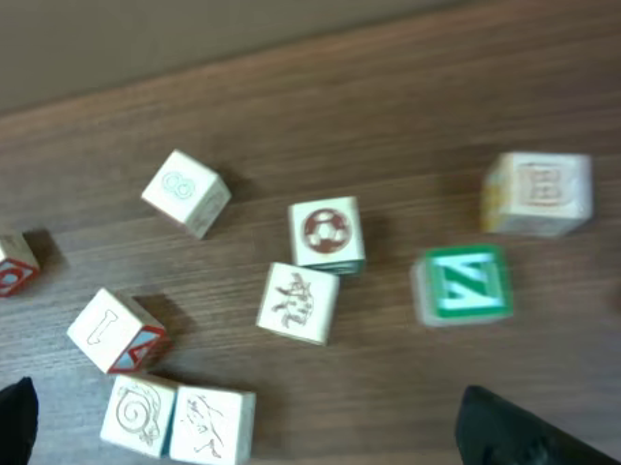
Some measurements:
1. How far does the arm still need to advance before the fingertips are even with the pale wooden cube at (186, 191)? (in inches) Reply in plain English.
Measured along the approach axis, the fingertips are short of the pale wooden cube at (186, 191) by 5.7 in.
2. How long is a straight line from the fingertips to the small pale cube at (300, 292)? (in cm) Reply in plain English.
The small pale cube at (300, 292) is located 11.0 cm from the end effector's fingertips.
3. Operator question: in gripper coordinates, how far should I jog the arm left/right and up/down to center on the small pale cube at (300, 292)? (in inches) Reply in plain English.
The in-plane displacement from the gripper axis to the small pale cube at (300, 292) amounts to 0.9 in right and 1.3 in down.
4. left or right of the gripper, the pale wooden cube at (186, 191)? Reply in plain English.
The lateral correction needed for the pale wooden cube at (186, 191) is to the left.
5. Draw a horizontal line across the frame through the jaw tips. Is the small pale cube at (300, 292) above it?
Yes.
